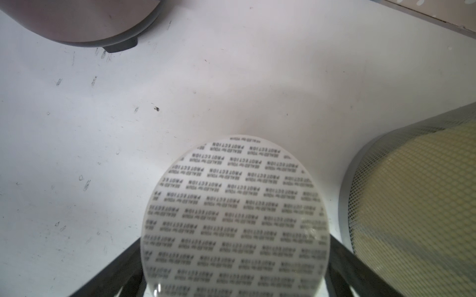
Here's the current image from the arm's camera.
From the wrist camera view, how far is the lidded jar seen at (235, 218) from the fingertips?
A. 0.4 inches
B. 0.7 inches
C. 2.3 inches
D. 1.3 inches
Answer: D.
